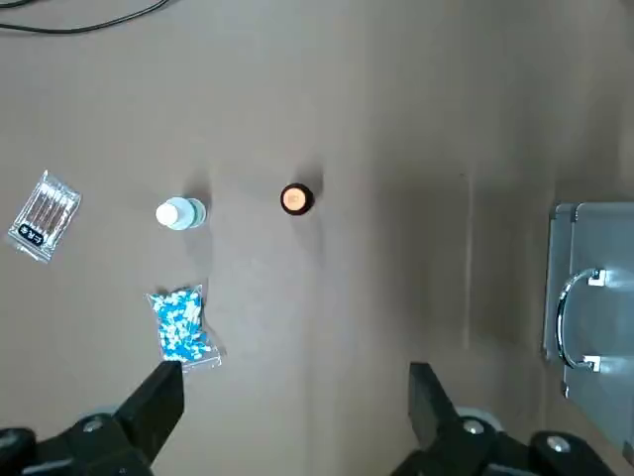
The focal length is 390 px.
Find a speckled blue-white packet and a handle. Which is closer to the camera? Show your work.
Speckled blue-white packet: at (185, 341), depth: about 62.0 cm
Handle: at (592, 275), depth: about 42.1 cm
Comparison: 42.1 < 62.0
Answer: handle
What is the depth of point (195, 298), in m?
0.614
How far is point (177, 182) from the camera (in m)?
0.603
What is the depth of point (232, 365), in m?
0.629
